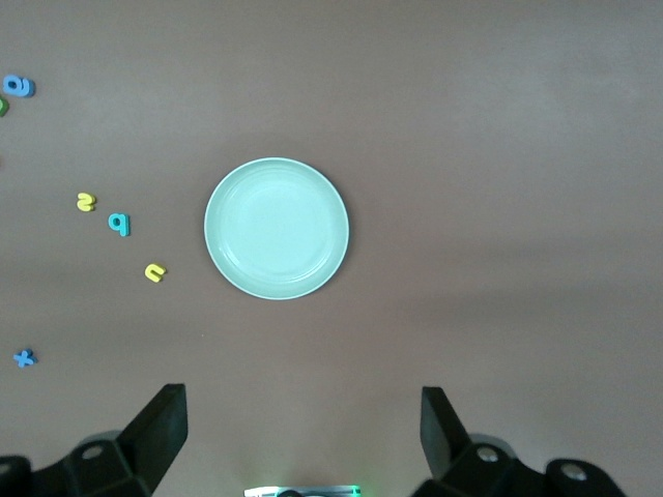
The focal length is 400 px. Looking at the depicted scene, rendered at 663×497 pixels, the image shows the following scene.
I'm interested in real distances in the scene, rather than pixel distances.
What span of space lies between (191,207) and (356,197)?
23.6 cm

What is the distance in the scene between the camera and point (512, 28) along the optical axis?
51.6cm

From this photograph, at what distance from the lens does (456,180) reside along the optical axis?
0.560 metres

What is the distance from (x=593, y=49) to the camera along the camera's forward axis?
0.522 meters

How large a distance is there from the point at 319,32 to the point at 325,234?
26.6 centimetres

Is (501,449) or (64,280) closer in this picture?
(501,449)

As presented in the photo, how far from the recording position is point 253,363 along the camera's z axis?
62.3cm

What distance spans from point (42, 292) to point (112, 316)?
0.352 ft

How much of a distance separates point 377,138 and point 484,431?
498mm

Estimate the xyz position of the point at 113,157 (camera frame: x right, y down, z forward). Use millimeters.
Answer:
(-307, -128, 552)

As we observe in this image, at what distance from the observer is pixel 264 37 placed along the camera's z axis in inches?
20.40

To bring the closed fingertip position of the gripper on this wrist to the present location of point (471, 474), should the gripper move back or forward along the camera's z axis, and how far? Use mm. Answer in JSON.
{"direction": "back", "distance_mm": 67}

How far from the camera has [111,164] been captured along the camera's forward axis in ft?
1.818

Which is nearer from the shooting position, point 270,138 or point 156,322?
point 270,138

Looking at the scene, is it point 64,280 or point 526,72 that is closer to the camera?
point 526,72

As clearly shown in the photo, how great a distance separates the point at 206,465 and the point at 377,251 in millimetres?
461

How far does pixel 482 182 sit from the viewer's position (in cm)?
56.1

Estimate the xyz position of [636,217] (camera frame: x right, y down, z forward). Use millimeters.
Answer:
(436, -46, 572)

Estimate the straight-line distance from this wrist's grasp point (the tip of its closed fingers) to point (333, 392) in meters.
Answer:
0.500

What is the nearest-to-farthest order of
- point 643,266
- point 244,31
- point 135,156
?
1. point 244,31
2. point 135,156
3. point 643,266

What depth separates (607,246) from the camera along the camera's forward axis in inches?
22.92

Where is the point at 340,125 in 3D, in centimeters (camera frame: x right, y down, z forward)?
(0.8, -16.9, 54.3)

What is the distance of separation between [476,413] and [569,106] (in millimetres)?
480

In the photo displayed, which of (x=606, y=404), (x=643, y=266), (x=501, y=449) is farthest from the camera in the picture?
(x=606, y=404)

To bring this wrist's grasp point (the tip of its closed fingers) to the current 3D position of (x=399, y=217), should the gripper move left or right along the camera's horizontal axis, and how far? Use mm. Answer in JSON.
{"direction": "right", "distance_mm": 103}

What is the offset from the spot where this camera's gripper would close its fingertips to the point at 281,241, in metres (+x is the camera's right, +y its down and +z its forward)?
(-0.065, -0.072, 0.411)

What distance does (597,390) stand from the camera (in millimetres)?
635
